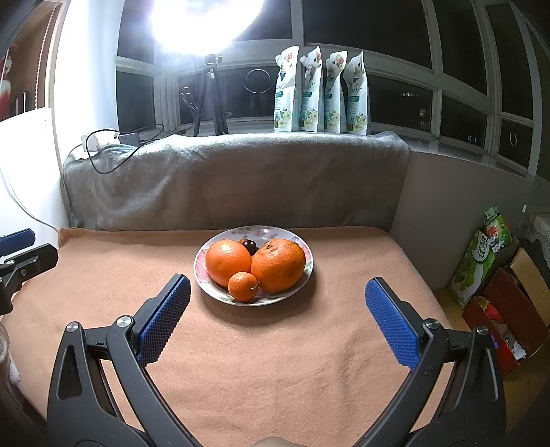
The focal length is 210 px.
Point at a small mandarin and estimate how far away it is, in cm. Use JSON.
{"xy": [243, 286], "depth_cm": 23.7}
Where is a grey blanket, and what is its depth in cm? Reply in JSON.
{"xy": [234, 178], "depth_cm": 35.8}
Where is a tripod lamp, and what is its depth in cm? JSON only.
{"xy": [217, 109], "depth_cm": 40.3}
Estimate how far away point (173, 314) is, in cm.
8.5
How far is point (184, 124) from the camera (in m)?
1.04
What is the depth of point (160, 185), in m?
0.35
